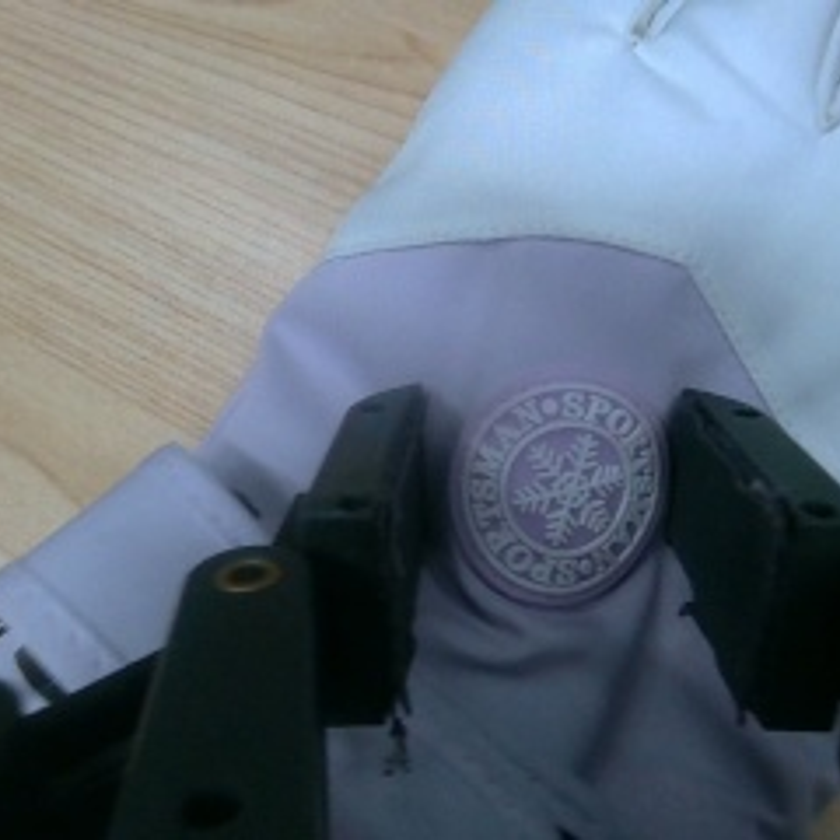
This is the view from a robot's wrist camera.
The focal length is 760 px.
Q: Point to the round snowflake badge.
A: 558,491
